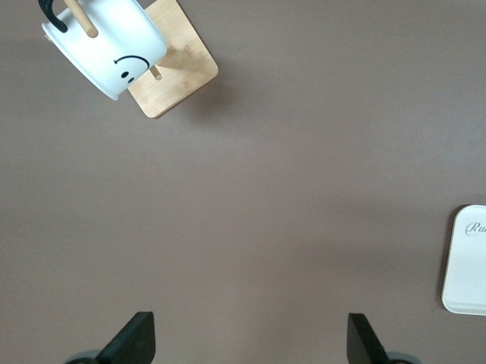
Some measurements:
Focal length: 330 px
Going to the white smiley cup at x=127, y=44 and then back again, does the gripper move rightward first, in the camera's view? no
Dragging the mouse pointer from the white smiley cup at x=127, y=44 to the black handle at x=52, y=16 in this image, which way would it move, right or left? left
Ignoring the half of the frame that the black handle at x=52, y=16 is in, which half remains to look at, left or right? right
